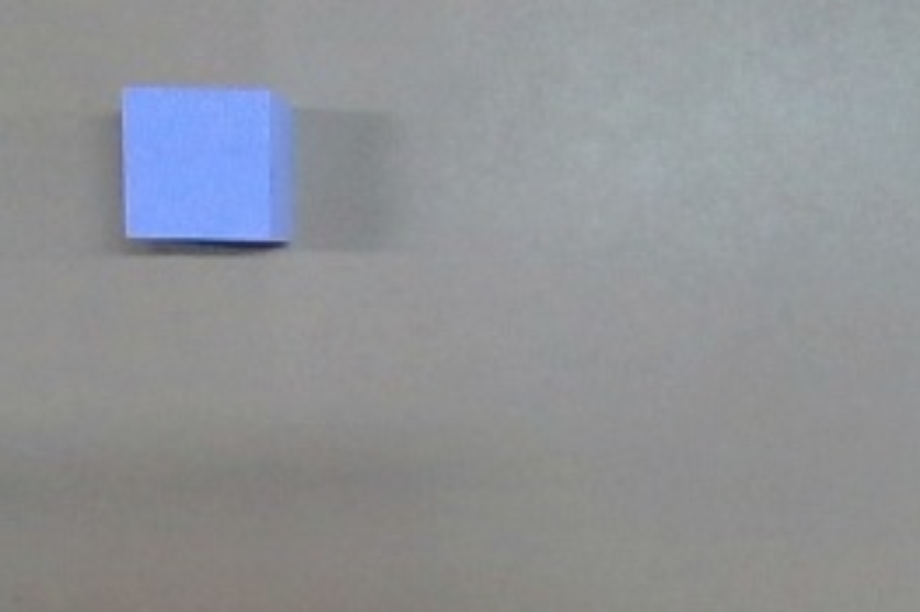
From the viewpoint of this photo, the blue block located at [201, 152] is 21.5 inches away.
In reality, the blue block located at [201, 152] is 2.7 inches wide.
